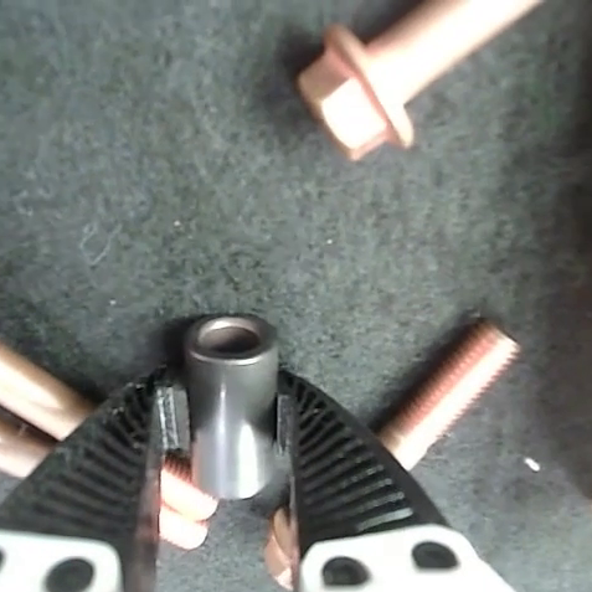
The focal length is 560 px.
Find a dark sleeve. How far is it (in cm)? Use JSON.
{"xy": [231, 374], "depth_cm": 11.1}
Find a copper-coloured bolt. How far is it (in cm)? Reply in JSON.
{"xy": [394, 67], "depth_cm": 9.6}
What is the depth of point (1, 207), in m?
0.110
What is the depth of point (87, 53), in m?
0.099
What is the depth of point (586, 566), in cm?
16.3
